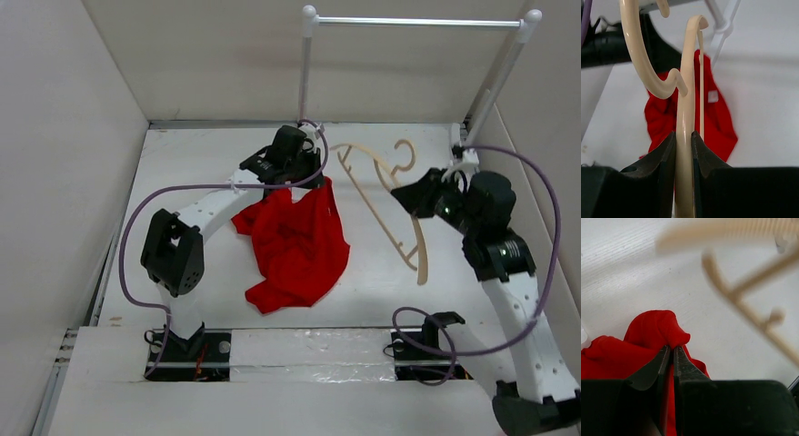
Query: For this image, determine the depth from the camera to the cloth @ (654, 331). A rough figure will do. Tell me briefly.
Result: Roughly 15 centimeters.
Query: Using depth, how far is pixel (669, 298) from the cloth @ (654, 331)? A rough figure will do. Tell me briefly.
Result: Around 18 centimeters, point to point.
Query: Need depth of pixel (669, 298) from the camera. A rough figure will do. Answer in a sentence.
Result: Pixel (669, 298) sits about 33 centimeters away.
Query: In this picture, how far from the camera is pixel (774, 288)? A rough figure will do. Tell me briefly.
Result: Close to 46 centimeters.
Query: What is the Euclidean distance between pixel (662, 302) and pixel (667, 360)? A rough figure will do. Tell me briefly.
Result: Roughly 22 centimeters.
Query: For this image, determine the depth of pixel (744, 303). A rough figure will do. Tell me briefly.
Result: About 41 centimeters from the camera.
